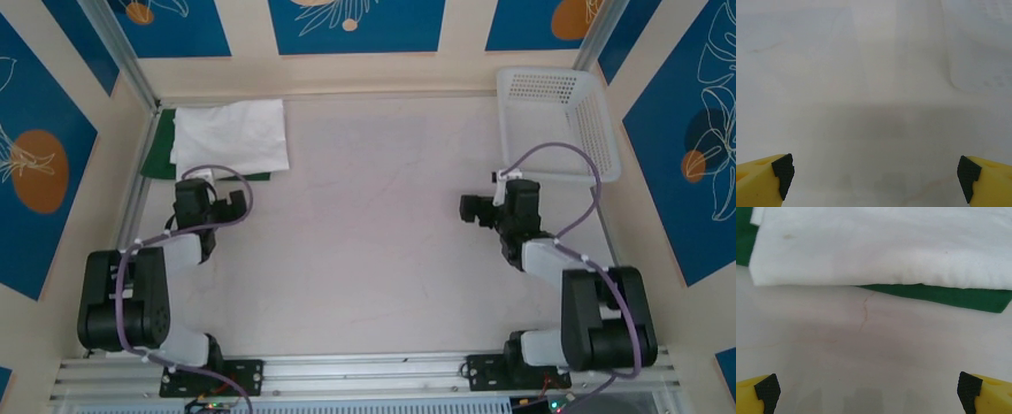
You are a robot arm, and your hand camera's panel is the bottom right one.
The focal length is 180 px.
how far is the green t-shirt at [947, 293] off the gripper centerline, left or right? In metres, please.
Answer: Right: 0.071 m
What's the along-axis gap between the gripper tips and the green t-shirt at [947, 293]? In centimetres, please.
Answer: Around 8.3 cm
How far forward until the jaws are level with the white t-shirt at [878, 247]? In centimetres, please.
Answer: Around 8.1 cm
